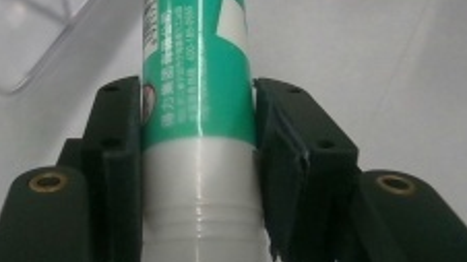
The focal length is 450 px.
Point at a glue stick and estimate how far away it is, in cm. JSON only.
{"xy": [201, 199], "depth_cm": 7.7}
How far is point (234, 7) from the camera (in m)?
0.091
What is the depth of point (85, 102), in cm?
18.7
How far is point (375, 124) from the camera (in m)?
0.191
